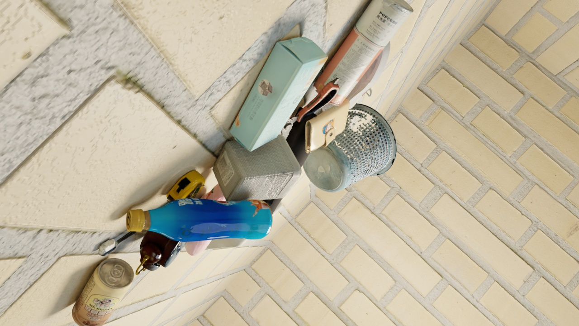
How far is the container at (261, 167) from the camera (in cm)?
70.6
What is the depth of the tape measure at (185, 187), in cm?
65.5
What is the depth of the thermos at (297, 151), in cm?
88.3
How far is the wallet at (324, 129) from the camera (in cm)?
84.0
